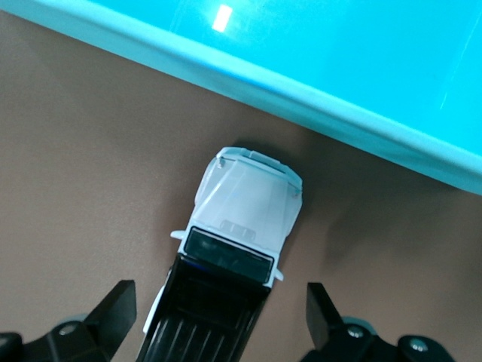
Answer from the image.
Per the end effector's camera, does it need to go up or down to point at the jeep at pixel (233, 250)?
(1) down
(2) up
(2) up

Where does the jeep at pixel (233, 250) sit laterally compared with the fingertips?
Right: 0.6 centimeters.

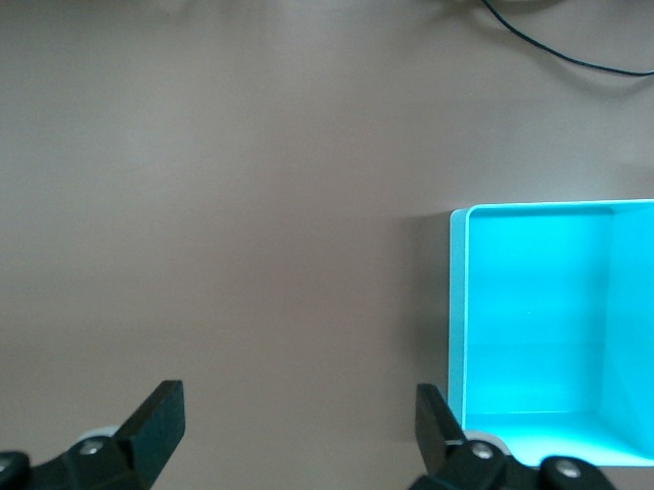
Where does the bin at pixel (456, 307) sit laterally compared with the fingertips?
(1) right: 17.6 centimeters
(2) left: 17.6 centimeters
(1) right: 17.6 centimeters

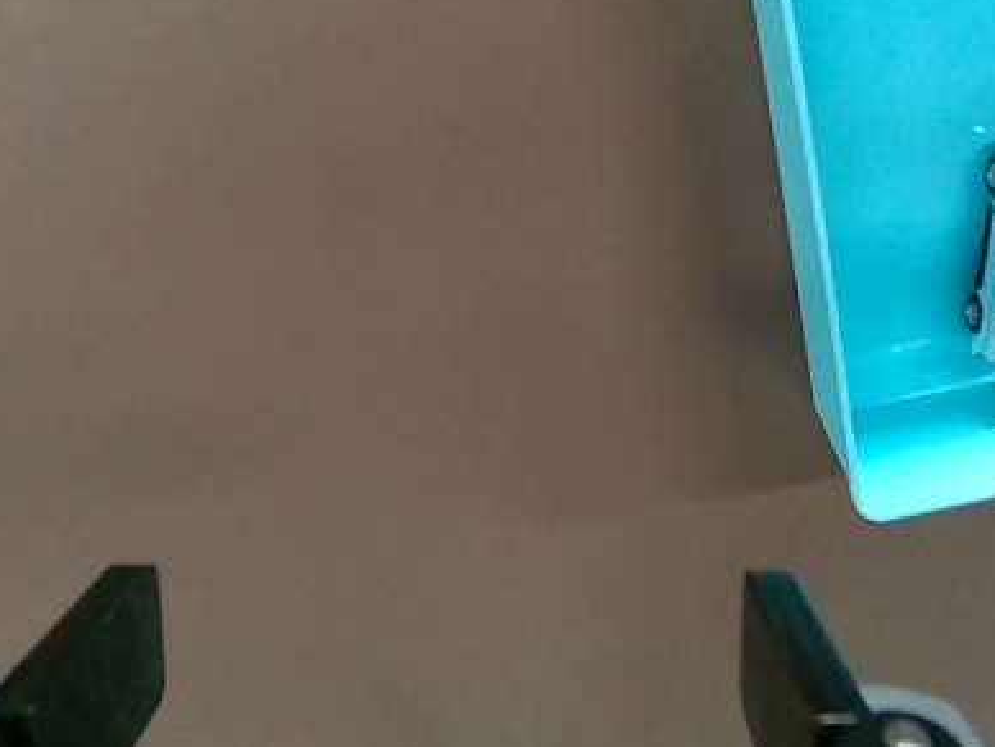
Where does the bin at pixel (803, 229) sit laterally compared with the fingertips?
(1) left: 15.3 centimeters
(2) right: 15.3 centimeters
(2) right: 15.3 centimeters

